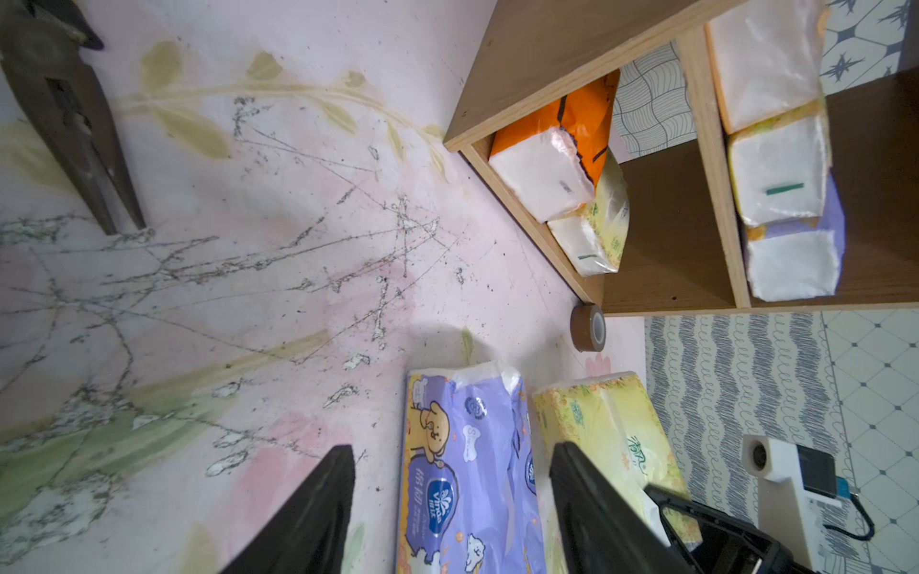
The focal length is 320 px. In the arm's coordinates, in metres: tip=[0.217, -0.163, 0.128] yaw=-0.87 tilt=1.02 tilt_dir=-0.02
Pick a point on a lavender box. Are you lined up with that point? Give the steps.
Lavender box: at (468, 471)
Spot straight below the gripper: (299, 418)
Error right in the image ≈ 0.084 m
Error up in the image ≈ -0.033 m
Image right, in the arm's axes = (cos(yaw), sin(yaw)) = (cos(-0.87), sin(-0.87)) = (0.645, -0.764)
Image up, in the arm's axes = (-sin(yaw), cos(yaw)) = (0.764, 0.645)
Move = error right × image right + error up × image up = 0.084 × (0.645, -0.764) + (-0.033) × (0.764, 0.645) = (0.029, -0.085) m
Goal = tip + move = (0.217, -0.163) + (0.029, -0.085) = (0.246, -0.248) m
Distance to move = √(0.029² + (-0.085)²) = 0.090 m
Lined up (within 0.02 m)? 0.090 ≥ 0.02, so no
